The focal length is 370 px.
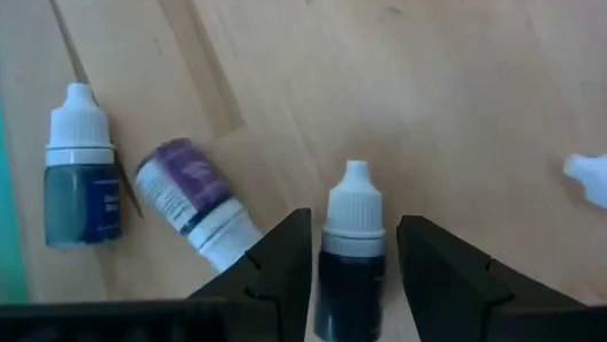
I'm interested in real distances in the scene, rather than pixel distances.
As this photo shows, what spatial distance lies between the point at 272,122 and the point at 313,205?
29 mm

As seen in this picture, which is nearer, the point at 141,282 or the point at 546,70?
the point at 546,70

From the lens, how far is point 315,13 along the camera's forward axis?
0.373ft

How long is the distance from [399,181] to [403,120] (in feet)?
0.06

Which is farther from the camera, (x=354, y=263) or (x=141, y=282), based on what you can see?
(x=141, y=282)

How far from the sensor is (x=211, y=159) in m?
0.12

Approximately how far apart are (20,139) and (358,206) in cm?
11.8

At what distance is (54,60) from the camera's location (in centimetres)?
12.9

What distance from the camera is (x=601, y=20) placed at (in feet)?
0.33

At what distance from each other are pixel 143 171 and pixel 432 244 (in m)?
0.08

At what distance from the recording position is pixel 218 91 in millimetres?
119

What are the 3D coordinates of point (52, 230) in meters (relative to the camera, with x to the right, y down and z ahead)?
(-0.072, 0.017, 0.111)

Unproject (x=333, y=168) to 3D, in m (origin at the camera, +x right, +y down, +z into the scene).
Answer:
(0.009, -0.001, 0.113)

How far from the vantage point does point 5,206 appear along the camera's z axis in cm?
12.9

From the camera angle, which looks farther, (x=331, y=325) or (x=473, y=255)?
(x=331, y=325)

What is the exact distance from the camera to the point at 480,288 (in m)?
0.06

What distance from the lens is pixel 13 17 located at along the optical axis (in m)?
0.13

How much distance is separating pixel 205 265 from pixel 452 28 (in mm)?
105

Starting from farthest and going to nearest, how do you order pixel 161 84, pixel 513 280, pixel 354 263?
pixel 161 84 > pixel 354 263 > pixel 513 280

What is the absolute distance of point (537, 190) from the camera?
0.10 meters

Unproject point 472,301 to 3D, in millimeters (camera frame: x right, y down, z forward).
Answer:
(29, 22, 63)

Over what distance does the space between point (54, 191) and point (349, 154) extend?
0.282 feet

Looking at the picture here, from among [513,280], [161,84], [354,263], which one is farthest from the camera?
[161,84]
